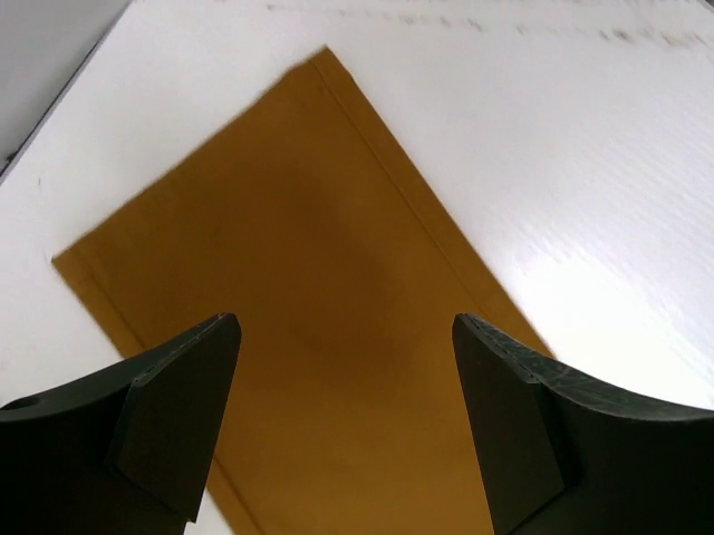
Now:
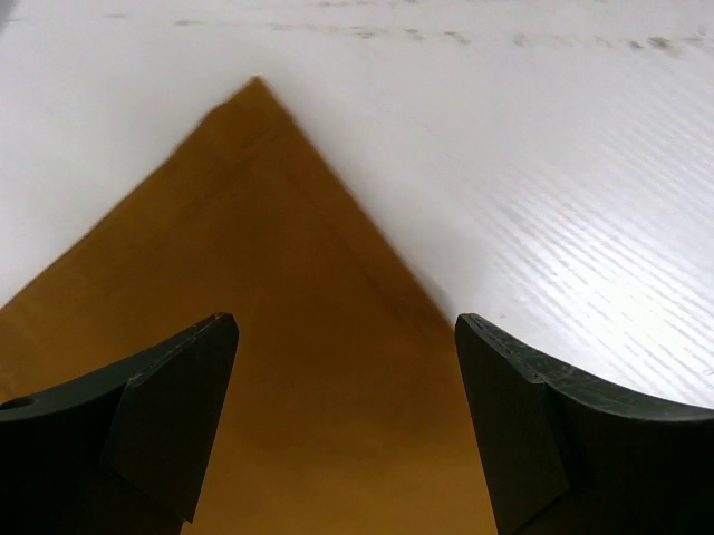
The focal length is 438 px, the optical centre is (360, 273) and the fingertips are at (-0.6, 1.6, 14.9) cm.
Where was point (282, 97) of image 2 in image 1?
[345, 61]
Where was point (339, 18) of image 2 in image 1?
[390, 8]
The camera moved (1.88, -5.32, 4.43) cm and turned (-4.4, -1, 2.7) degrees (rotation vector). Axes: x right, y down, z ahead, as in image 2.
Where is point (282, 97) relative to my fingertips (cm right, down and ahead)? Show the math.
In image 1: (345, 61)
Lens distortion: small
Corrected for the turn = (345, 61) rotated by (4.4, 1, -2.7) degrees = (341, 19)
Shift in y = 19 - 97 = -78 px
Pixels from centre = 19 - 273 = -254 px
Depth = (focal length * move down - pixels from centre * move ahead) / shift = (438 * (-5.32) - (-254) * 4.43) / (-78) = (-2330.16 - (-1125.22)) / (-78) = -1204.94 / (-78) = 15.4 cm
Right of the camera = (x - centre x) * depth / focal length = (282 - 360) * 15.4 / 438 = -2.7 cm
Down from the camera = (y - centre y) * depth / focal length = (97 - 273) * 15.4 / 438 = -6.2 cm
From the fingertips = (right, down, depth) - fingertips = (-2.7, -6.2, 15.4) - (-0.6, 1.6, 14.9) = (-2.1, -7.8, 0.5) cm
If I closed now, would that point be between the fingertips? no
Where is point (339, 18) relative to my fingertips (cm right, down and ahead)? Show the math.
In image 1: (390, 8)
Lens distortion: small
Corrected for the turn = (390, 8) rotated by (4.4, 1, -2.7) degrees = (385, -42)
Shift in y = -42 - 18 = -60 px
Pixels from centre = -42 - 273 = -315 px
Depth = (focal length * move down - pixels from centre * move ahead) / shift = (438 * (-5.32) - (-315) * 4.43) / (-60) = (-2330.16 - (-1395.45)) / (-60) = -934.71 / (-60) = 15.6 cm
Right of the camera = (x - centre x) * depth / focal length = (339 - 360) * 15.6 / 438 = -0.7 cm
Down from the camera = (y - centre y) * depth / focal length = (18 - 273) * 15.6 / 438 = -9.1 cm
From the fingertips = (right, down, depth) - fingertips = (-0.7, -9.1, 15.6) - (-0.6, 1.6, 14.9) = (-0.1, -10.7, 0.7) cm
If I closed now, would that point be between the fingertips? no
